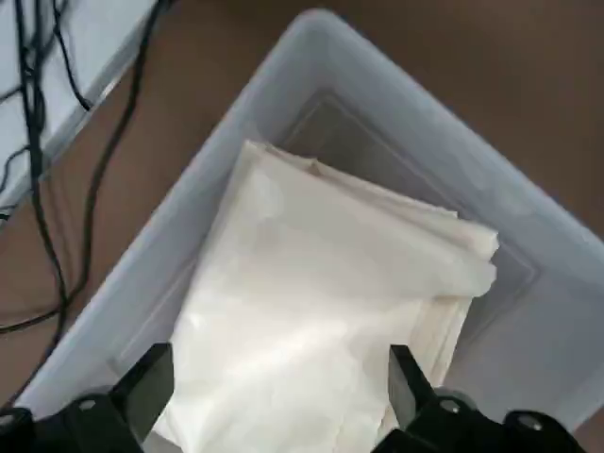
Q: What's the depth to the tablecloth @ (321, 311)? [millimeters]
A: 230
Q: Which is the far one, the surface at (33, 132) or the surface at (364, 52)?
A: surface at (33, 132)
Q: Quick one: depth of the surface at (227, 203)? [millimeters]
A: 235
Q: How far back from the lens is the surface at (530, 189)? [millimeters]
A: 180
